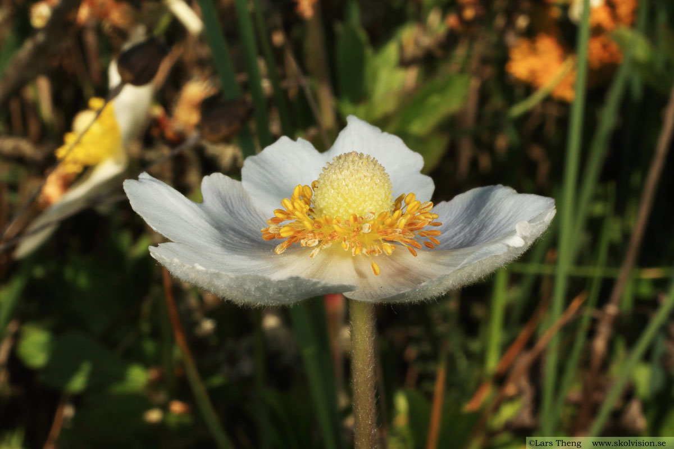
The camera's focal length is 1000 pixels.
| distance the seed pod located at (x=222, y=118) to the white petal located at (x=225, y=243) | 1 inch. |
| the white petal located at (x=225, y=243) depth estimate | 5 inches. |
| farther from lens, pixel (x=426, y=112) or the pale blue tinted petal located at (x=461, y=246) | Pixel (x=426, y=112). |
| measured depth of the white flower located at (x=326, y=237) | 5 inches. |
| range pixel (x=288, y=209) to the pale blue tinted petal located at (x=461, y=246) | 1 inch. |
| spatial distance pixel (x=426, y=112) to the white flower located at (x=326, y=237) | 2 inches. |
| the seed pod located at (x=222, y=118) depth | 6 inches. |
